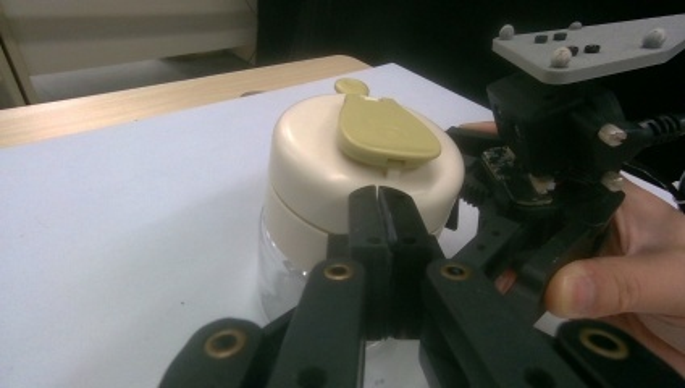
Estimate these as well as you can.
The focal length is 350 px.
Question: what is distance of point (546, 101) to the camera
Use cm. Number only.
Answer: 12.1

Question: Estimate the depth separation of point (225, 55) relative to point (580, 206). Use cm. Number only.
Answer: 177.5

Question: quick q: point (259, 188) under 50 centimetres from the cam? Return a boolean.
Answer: true

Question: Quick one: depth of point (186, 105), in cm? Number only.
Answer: 39.2

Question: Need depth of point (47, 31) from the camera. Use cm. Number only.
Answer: 108.6

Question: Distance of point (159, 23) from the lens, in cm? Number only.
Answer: 128.9

